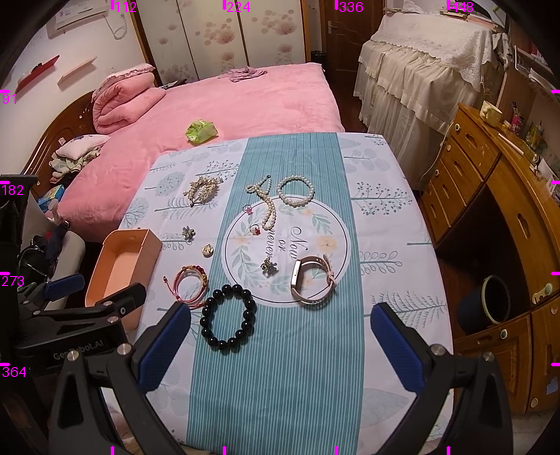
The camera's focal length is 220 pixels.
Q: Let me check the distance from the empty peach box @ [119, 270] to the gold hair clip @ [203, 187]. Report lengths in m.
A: 0.253 meters
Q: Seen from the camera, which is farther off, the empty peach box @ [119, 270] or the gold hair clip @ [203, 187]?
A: The gold hair clip
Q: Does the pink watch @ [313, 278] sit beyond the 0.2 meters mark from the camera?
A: Yes
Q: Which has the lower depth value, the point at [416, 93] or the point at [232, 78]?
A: The point at [416, 93]
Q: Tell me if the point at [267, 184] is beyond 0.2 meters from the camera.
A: Yes
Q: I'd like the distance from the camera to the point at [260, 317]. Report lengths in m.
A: 0.278 meters
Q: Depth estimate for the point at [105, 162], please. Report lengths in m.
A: 0.923 meters
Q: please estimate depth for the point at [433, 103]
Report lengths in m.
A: 0.669 meters
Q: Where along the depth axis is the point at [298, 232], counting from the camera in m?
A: 0.345 meters
